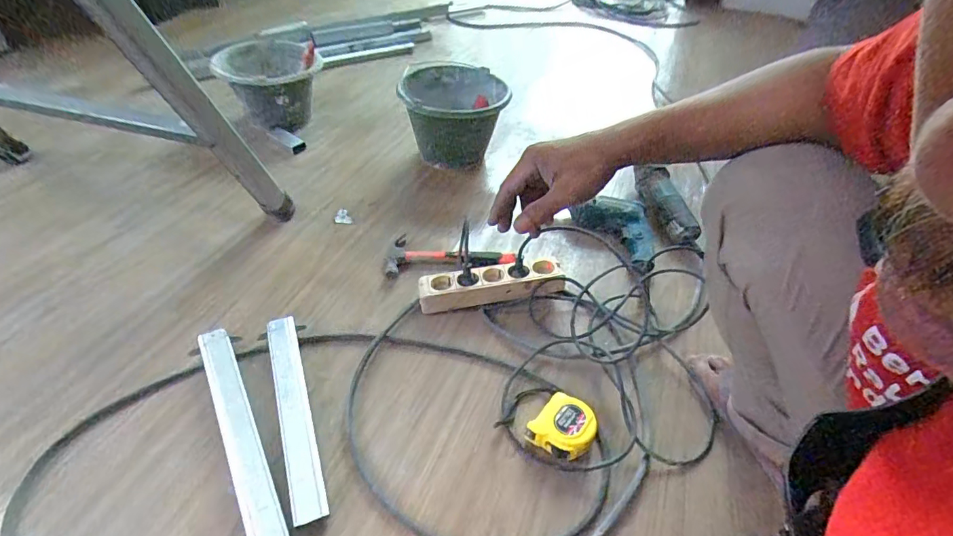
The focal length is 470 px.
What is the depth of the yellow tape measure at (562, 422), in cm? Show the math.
Opposite edges: (530, 420), (588, 451)
True size ~ 9.0 cm
Apparent size = sqrt((588 - 530)**2 + (451 - 420)**2) = 66 px
Distance = focal length * true size / apparent size = 470 * 9.0 / 66 = 64.1 cm
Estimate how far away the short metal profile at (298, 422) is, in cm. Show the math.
Opposite edges: (282, 317), (312, 522)
True size ~ 28.6 cm
Apparent size = sqrt((312 - 282)**2 + (522 - 317)**2) = 207 px
Distance = focal length * true size / apparent size = 470 * 28.6 / 207 = 64.9 cm
